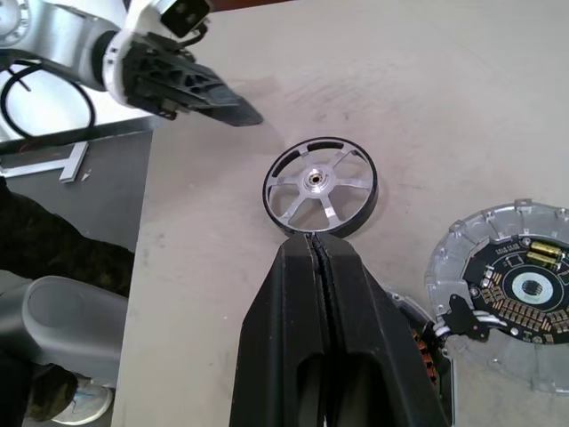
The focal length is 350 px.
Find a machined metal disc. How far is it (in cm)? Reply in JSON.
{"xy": [323, 180], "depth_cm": 25.5}
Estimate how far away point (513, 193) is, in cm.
24.4
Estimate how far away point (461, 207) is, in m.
0.24
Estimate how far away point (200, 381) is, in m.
0.19
